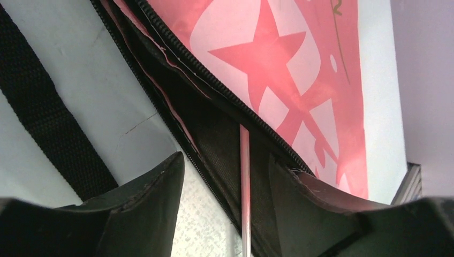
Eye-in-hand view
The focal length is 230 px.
The black strap seen at (x=27, y=87) lies, in relation to the pink cover seen at (x=276, y=46), on the left side of it in the image.
Vertical direction in the photo, the pink cover seen at (x=276, y=46) to the black strap seen at (x=27, y=87): down.
Pushing the pink cover seen at (x=276, y=46) to the black strap seen at (x=27, y=87) moves it, in depth from the camera, closer
